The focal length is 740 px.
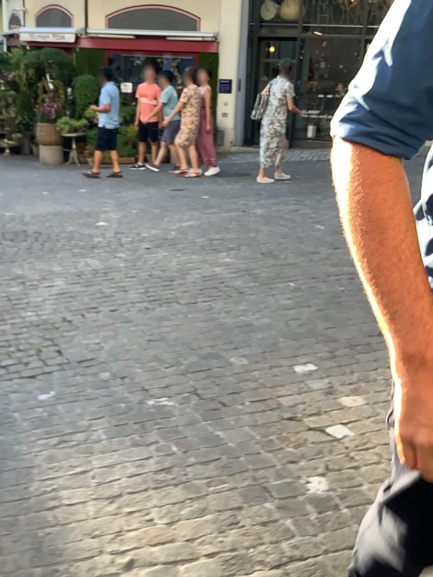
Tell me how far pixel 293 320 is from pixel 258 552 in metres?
2.29

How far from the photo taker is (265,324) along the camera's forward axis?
431 cm

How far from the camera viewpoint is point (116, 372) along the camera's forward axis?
3586mm

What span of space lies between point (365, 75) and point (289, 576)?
5.07ft

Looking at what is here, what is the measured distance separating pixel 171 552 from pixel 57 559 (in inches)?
13.0

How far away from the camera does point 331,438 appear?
2904 millimetres

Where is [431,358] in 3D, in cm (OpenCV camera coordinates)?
(26, 8, 91)

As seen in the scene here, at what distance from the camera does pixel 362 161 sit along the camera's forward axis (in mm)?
959

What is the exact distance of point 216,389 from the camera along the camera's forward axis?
337 centimetres

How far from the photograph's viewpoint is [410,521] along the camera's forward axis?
1.21 m

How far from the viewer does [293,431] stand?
2.96m

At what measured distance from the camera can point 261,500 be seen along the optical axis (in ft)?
8.05

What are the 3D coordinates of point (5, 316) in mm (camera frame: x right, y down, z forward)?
(-1292, 176, 4503)

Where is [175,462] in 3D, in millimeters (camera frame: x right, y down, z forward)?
(-150, 637, 2708)

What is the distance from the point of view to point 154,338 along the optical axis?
4075 millimetres
